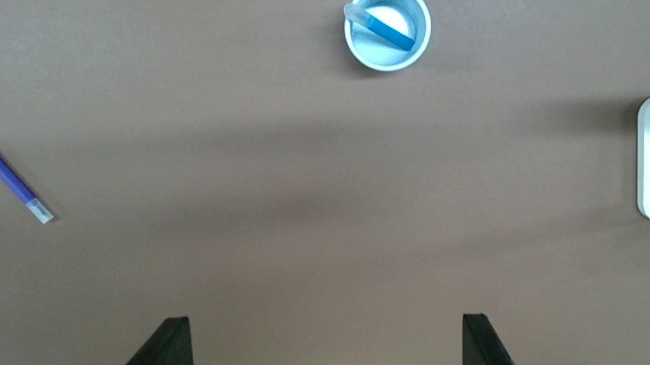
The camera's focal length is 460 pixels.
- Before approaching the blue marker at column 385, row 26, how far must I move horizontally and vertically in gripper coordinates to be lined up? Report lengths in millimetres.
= 46 right; 164 up
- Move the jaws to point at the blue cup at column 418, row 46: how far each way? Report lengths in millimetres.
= 79 right; 136 up
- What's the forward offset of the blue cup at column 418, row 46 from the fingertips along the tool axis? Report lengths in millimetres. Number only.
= 344
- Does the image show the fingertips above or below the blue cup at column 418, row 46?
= below
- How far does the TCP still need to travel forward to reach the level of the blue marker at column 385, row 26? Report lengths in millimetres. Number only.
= 384
